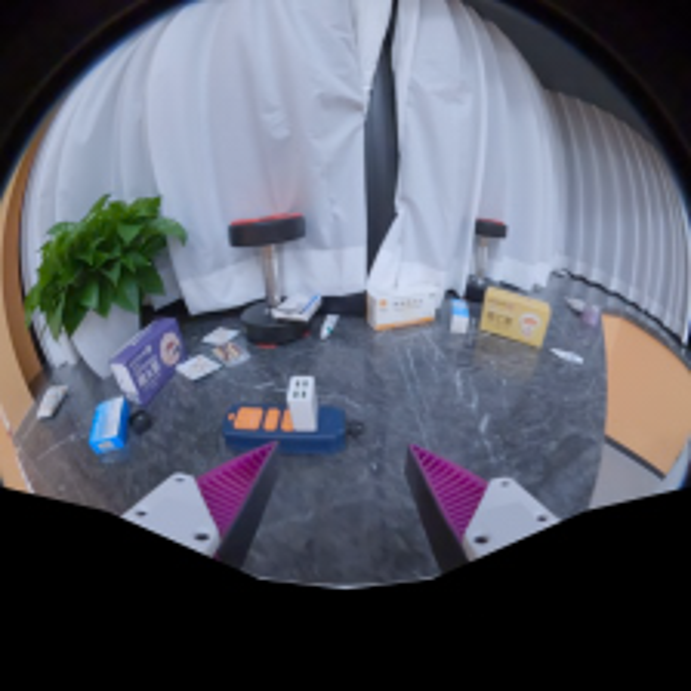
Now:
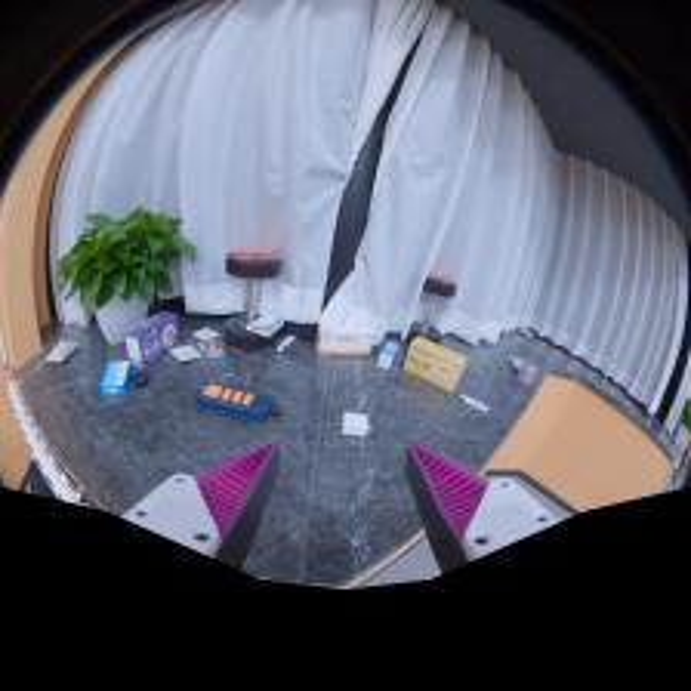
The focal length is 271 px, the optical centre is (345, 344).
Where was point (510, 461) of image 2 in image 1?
hidden
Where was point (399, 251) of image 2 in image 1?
[447, 186]
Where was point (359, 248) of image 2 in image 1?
[397, 191]
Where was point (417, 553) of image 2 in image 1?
hidden
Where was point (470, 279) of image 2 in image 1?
[515, 218]
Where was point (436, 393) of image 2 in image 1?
[527, 352]
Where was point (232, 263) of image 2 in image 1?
[237, 232]
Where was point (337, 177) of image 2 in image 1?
[354, 108]
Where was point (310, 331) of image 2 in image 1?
[356, 303]
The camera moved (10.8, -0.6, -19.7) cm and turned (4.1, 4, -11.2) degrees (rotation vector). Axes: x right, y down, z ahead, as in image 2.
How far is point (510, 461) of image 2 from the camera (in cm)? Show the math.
In image 1: hidden, so can't triangulate
Estimated depth ≈ 146.6 cm
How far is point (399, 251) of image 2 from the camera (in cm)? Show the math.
In image 1: (447, 186)
Lens distortion: too large to triangulate
Estimated depth ≈ 76.8 cm
